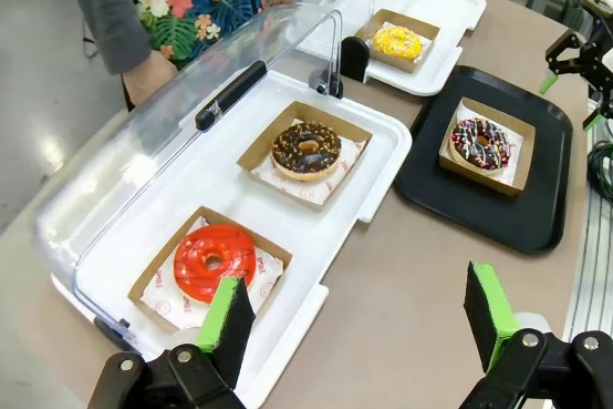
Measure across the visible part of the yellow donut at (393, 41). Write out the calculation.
Physical span ~ 9.3 cm
Opposite edges: (374, 35), (422, 48)
Span in the image = sqrt((422 - 374)**2 + (48 - 35)**2) = 50 px
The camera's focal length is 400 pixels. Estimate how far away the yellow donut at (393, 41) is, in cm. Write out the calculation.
Distance from the camera = focal length * physical span / span in the image = 400 * 9.3 / 50 = 74.4 cm
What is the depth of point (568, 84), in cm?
75.3
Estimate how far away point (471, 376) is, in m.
0.384
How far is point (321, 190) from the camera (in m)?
0.515
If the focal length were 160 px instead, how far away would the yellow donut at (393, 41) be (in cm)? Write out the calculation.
Distance from the camera = focal length * physical span / span in the image = 160 * 9.3 / 50 = 29.8 cm
